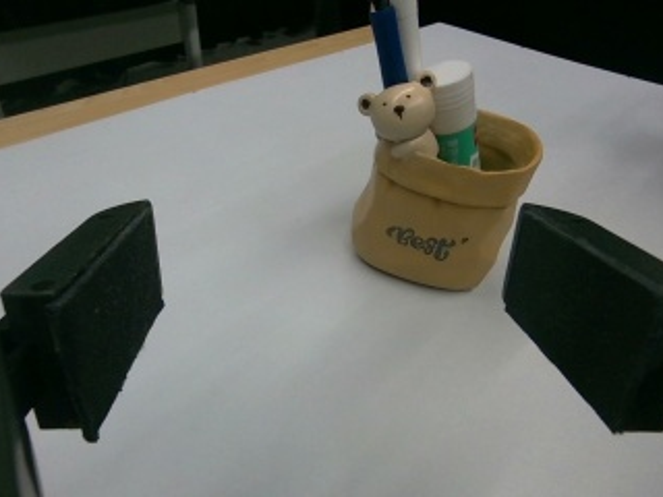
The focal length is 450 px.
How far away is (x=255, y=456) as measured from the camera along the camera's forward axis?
17.5 centimetres

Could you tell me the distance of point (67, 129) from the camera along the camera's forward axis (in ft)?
1.276

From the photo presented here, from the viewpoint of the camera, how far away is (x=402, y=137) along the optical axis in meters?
0.203

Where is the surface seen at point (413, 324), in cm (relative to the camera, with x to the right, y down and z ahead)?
(4.1, 3.8, 23.2)

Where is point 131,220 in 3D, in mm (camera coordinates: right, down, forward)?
(-40, -6, 88)

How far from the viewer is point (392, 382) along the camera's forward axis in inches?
8.11

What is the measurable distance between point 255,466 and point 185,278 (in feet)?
0.366

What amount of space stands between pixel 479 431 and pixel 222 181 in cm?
22.5

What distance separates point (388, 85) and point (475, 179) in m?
0.062

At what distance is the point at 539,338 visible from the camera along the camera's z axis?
0.329ft

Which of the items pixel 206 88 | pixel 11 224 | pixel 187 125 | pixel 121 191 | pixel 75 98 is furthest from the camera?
pixel 75 98

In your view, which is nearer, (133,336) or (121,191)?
(133,336)

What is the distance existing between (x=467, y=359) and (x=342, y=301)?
0.220 feet

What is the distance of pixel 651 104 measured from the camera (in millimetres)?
461

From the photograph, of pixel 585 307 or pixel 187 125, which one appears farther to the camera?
pixel 187 125

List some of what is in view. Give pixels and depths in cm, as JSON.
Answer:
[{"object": "blue pen", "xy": [388, 48], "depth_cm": 20.9}, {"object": "tan bag-shaped pen holder", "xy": [448, 203], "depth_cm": 21.3}]

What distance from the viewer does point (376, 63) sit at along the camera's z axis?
20.20 inches

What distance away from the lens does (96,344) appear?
73 millimetres
